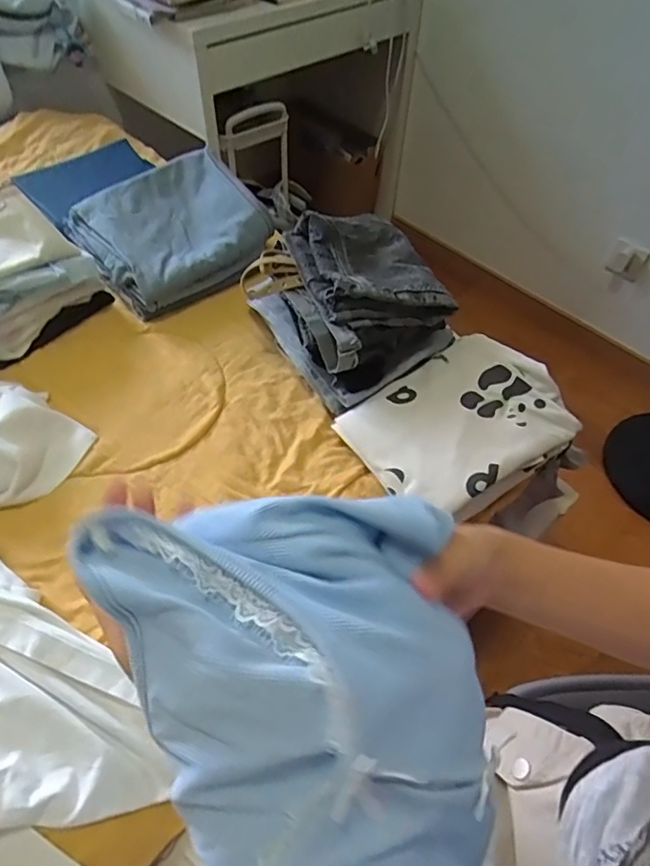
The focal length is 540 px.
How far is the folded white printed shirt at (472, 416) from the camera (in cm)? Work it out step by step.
Endpoints: (380, 485), (548, 371)
Actual size ≈ 26.8 cm
Apparent size = √((548 - 380)² + (485 - 371)²) = 203 px
Depth = focal length × actual size / apparent size = 540 × 26.8 / 203 = 71.3 cm
